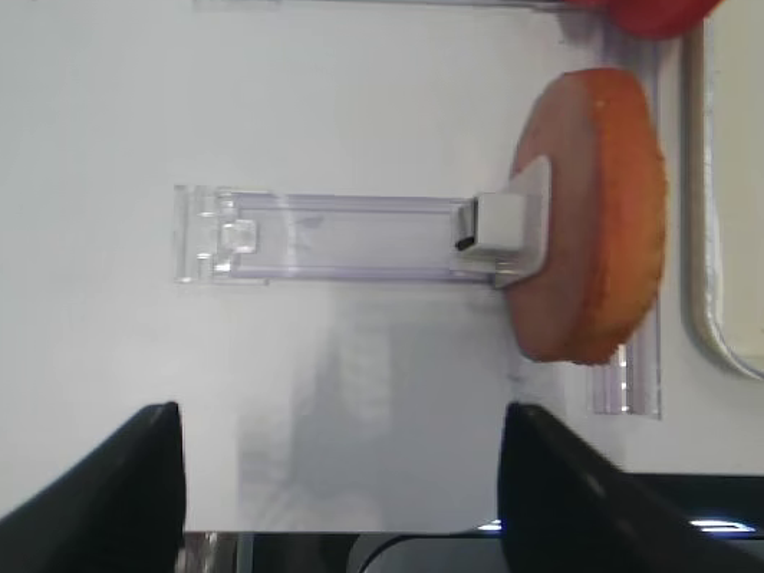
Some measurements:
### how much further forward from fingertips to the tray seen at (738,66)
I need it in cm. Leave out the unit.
19.7

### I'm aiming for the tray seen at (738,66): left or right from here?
right

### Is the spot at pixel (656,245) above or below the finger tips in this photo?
above

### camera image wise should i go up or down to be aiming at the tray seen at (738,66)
up

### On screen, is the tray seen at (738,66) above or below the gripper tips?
above

